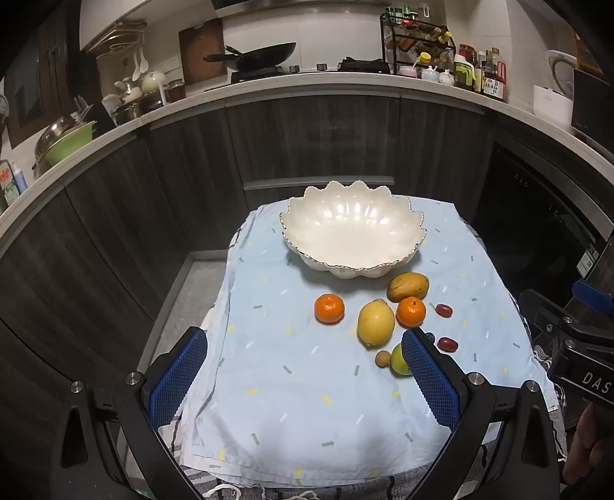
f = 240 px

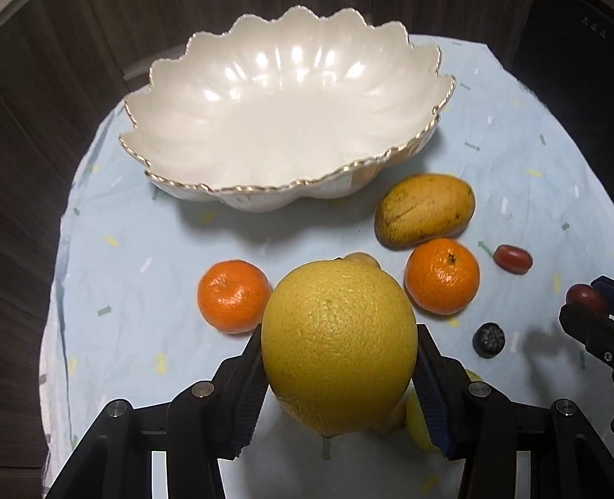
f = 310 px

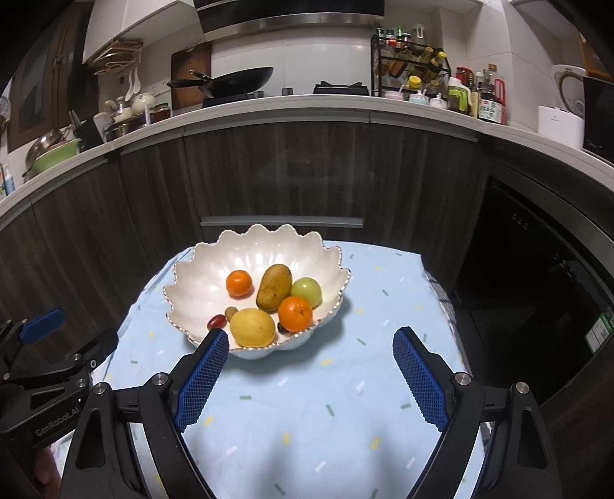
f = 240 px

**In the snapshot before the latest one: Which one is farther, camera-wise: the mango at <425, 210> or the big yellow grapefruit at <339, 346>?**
mango

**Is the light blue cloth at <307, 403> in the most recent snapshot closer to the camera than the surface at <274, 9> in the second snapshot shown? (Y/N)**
Y

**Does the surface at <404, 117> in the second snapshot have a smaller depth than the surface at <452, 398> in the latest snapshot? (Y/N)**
N

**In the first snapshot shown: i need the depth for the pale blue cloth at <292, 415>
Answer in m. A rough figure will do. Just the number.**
0.25

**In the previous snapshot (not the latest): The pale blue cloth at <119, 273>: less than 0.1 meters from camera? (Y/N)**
N

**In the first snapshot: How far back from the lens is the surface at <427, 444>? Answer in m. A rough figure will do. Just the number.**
0.20

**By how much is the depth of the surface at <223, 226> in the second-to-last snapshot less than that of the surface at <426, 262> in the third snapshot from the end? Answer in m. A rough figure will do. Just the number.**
0.20

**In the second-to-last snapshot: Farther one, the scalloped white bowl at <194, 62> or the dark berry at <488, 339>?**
scalloped white bowl

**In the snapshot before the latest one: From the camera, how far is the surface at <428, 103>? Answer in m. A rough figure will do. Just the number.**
0.21

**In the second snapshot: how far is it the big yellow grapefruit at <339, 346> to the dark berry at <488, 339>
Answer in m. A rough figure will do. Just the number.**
0.13

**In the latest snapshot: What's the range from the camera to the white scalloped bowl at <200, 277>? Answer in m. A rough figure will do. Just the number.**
0.39

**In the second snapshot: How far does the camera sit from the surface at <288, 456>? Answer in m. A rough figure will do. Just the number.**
0.15

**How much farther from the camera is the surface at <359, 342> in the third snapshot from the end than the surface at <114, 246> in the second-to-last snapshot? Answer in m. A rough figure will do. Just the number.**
0.10

